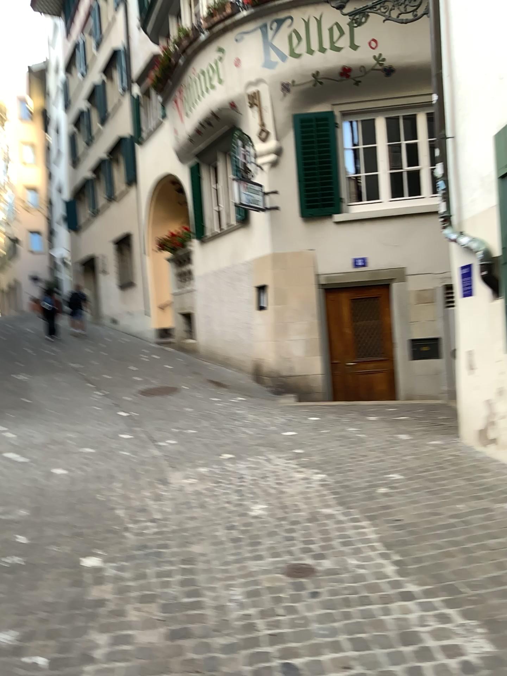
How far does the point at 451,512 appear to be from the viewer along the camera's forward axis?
3.44 meters

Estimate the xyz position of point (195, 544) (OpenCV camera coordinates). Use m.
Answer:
(-0.33, 1.23, 3.27)

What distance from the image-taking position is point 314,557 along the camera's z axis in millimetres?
2990

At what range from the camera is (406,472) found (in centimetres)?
433

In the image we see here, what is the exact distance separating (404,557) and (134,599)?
136 cm

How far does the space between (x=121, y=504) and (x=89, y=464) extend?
953mm

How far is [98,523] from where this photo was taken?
3654 millimetres

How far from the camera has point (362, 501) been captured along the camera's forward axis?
3.77m

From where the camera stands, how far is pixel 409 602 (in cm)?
247

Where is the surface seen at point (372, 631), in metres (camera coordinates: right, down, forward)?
(0.49, 1.22, 2.30)

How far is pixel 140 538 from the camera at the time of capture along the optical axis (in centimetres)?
338

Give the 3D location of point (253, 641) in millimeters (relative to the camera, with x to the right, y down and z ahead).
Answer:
(5, 1280, 2328)

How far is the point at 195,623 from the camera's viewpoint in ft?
8.10

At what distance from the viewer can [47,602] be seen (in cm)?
267
